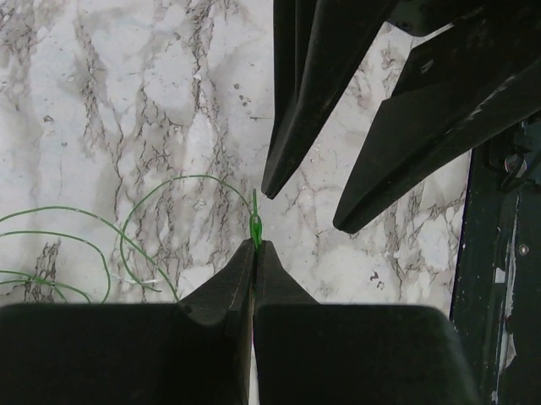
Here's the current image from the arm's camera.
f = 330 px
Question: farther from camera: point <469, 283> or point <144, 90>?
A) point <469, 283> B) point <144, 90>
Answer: A

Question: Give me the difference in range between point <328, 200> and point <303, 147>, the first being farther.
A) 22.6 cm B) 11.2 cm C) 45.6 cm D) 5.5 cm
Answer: A

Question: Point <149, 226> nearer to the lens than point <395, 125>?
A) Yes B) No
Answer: B

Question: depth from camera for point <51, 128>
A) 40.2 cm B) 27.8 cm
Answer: B

